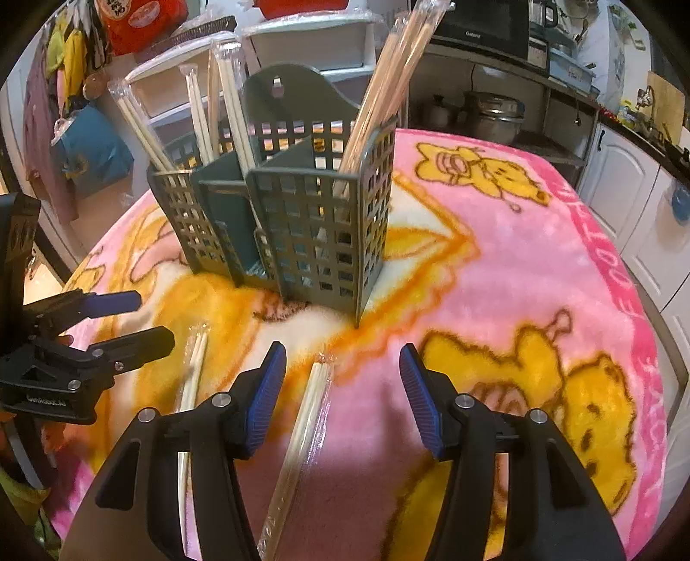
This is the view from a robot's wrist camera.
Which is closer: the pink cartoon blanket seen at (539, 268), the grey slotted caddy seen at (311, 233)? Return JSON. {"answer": "grey slotted caddy"}
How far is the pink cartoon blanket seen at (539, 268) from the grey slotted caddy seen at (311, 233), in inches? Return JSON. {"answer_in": 8.4}
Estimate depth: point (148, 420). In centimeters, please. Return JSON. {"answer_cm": 6.0}
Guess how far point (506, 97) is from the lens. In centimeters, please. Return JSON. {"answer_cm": 68.1}
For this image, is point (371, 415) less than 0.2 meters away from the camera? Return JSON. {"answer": true}
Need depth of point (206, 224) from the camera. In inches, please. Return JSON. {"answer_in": 6.8}
